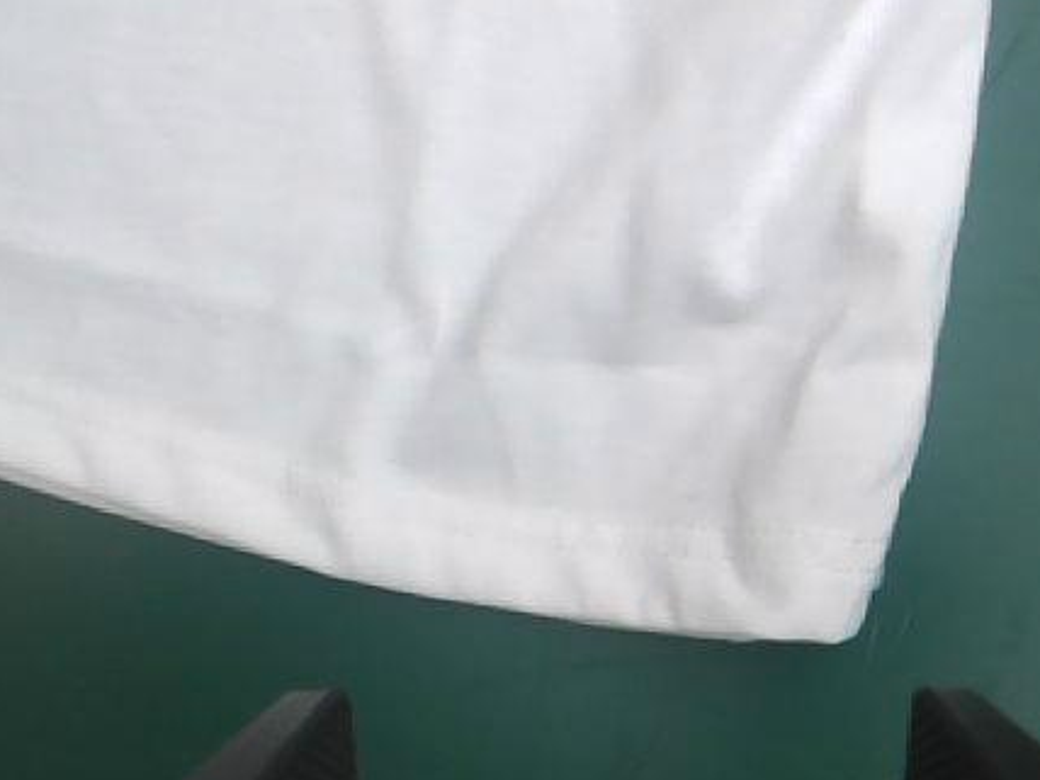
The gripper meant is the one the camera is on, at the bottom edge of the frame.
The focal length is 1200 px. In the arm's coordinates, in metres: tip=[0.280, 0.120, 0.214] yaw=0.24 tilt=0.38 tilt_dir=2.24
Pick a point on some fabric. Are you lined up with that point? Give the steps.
Fabric: at (482, 268)
Going straight down, the gripper lands at: (716, 606)
Offset right in the image ≈ -0.052 m
Offset up in the image ≈ 0.070 m
Image right, in the arm's axes = (cos(yaw), sin(yaw)) = (cos(0.24), sin(0.24)) = (0.971, 0.238)
Image up, in the arm's axes = (-sin(yaw), cos(yaw)) = (-0.238, 0.971)
Move = offset right × image right + offset up × image up = -0.052 × (0.971, 0.238) + 0.070 × (-0.238, 0.971) = (-0.067, 0.056) m
New position = tip + move = (0.280, 0.120) + (-0.067, 0.056) = (0.213, 0.176) m
Distance to move = √((-0.067)² + 0.056²) = 0.087 m
Lined up (within 0.02 m)? 0.087 ≥ 0.02, so no
